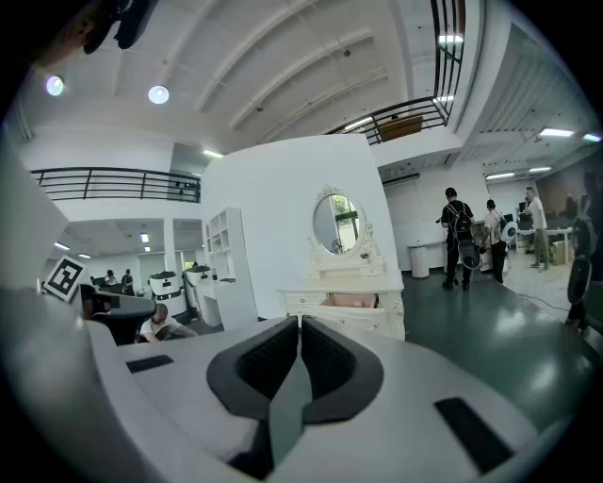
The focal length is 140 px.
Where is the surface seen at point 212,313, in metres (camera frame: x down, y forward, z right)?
(1.161, 2.015, -1.501)

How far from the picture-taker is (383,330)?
520mm

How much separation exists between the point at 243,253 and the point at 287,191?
117.1 centimetres

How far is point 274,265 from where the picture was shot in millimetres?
1781

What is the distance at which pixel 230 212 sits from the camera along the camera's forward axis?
2.005 meters

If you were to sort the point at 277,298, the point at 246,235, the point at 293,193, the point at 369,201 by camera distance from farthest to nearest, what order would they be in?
the point at 246,235 → the point at 277,298 → the point at 293,193 → the point at 369,201

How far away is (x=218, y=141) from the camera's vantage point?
428.5 centimetres

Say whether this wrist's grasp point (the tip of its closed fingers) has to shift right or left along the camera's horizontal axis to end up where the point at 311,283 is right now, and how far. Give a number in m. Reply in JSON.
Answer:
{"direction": "right", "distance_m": 0.084}

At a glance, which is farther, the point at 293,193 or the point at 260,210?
the point at 260,210

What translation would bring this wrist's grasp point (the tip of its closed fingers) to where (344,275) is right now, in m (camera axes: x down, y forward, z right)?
(0.227, 1.106, 0.379)

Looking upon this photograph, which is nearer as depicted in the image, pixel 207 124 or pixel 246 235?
pixel 246 235

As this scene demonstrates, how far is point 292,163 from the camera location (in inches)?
60.69

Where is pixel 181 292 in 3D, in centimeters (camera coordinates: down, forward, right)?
(94.3, 219.1, -234.2)

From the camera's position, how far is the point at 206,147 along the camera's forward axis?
414.3cm

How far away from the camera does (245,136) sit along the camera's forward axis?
482.3 centimetres

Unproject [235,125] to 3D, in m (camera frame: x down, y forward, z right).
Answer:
(-4.453, 4.146, -2.524)

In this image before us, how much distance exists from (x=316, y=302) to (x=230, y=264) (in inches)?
65.55

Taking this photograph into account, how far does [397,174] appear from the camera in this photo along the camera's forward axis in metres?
2.812

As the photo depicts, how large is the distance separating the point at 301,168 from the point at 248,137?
5.479 meters

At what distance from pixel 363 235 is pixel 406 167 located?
2.773 m

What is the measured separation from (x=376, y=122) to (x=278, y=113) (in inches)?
148.87

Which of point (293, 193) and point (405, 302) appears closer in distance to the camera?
point (293, 193)

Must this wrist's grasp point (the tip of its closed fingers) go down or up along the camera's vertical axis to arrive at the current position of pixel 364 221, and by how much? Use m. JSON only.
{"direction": "up", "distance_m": 0.247}

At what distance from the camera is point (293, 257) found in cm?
159.1

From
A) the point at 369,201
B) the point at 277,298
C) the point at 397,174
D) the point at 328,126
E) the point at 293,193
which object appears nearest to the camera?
the point at 369,201

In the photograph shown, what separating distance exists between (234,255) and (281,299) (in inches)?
46.31

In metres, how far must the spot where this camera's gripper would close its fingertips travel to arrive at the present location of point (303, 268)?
1.428
